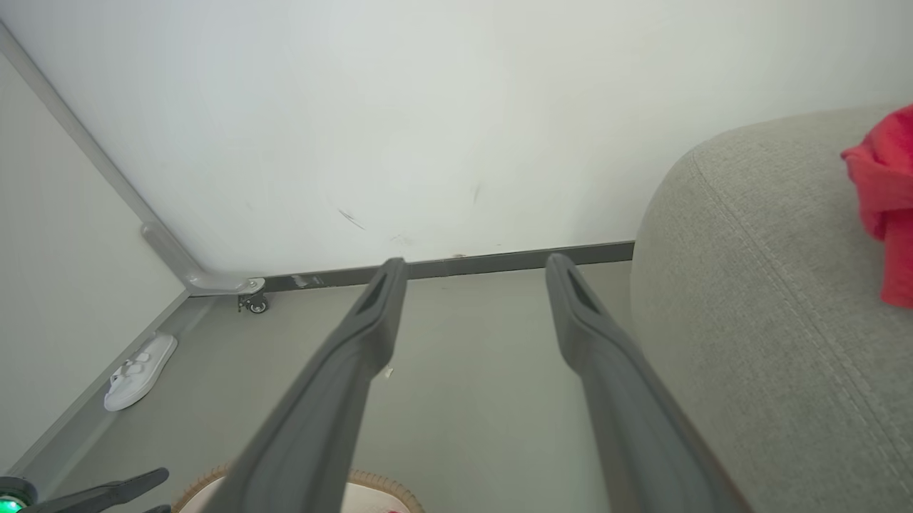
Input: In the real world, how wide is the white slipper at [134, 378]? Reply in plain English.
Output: Width-wise, the white slipper at [134, 378] comes in at 0.069 m.
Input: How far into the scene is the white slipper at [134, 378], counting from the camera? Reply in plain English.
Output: The camera sees the white slipper at [134, 378] at a depth of 0.680 m.
